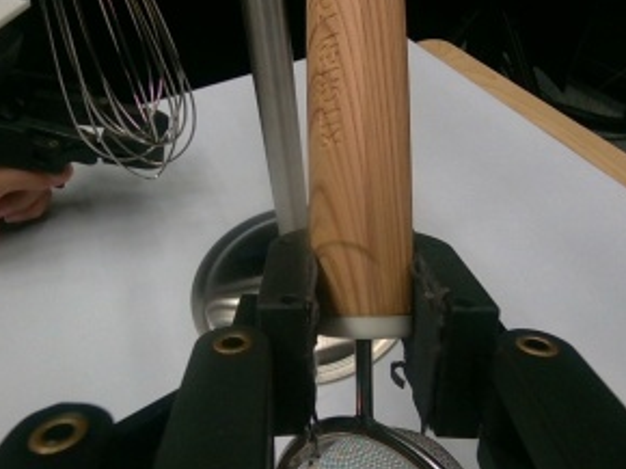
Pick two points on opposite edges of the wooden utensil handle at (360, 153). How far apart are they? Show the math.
True size ≈ 2.1 cm
Edge pixels: (310, 155), (410, 153)
Size in the image = sqrt((410 - 310)^2 + (155 - 153)^2) = 100 px
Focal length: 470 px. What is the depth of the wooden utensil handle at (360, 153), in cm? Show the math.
Distance from the camera = focal length * true size / size in the image = 470 * 2.1 / 100 = 9.9 cm
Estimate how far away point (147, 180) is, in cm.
40.2
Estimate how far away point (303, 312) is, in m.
0.08
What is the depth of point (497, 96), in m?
0.48
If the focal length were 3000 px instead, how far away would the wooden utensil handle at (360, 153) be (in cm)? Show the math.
Distance from the camera = focal length * true size / size in the image = 3000 * 2.1 / 100 = 63.0 cm
